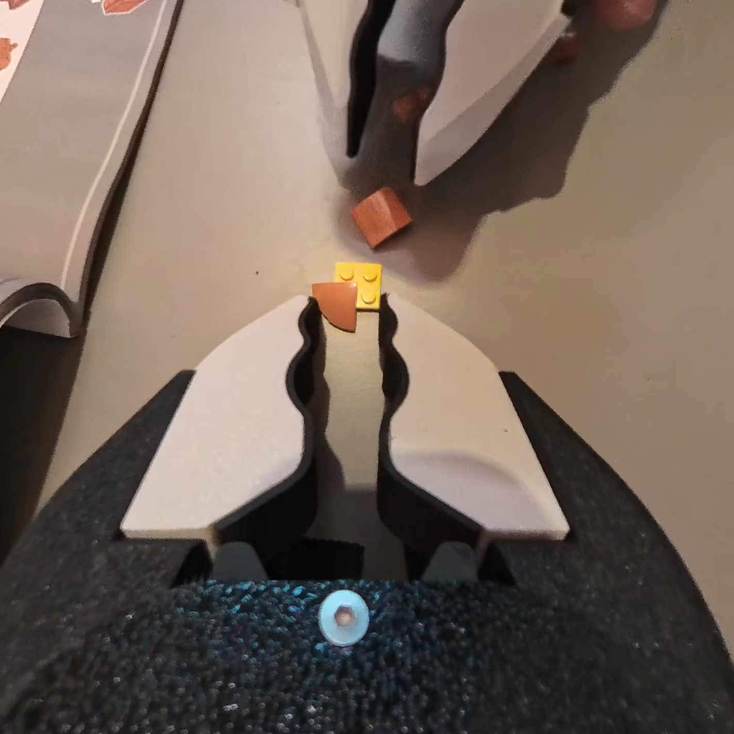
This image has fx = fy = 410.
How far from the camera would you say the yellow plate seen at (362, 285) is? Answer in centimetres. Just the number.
14.2
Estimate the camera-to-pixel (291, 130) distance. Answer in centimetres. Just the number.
15.1
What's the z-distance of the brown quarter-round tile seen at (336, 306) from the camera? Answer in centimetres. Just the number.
14.1
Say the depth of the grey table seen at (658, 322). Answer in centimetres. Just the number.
14.7
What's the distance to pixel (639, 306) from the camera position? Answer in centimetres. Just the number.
14.7
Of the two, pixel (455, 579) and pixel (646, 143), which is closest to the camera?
pixel (455, 579)
